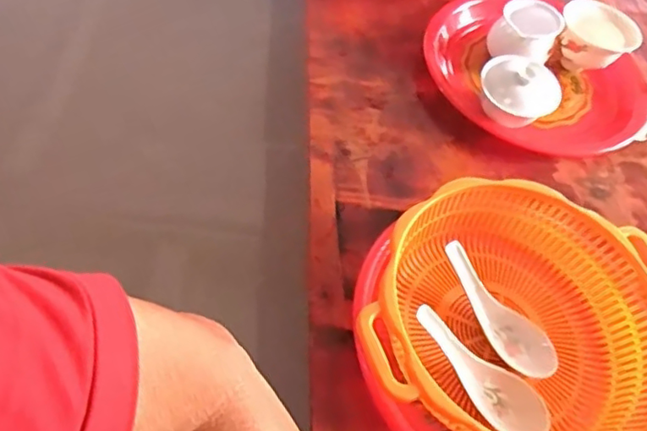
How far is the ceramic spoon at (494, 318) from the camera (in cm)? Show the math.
Opposite edges: (444, 249), (557, 369)
True size across the line of sight ≈ 14.0 cm
Size in the image = √((557 - 444)² + (369 - 249)²) = 165 px
Focal length ≈ 560 px
Distance = focal length × true size / size in the image = 560 × 14.0 / 165 = 47.5 cm
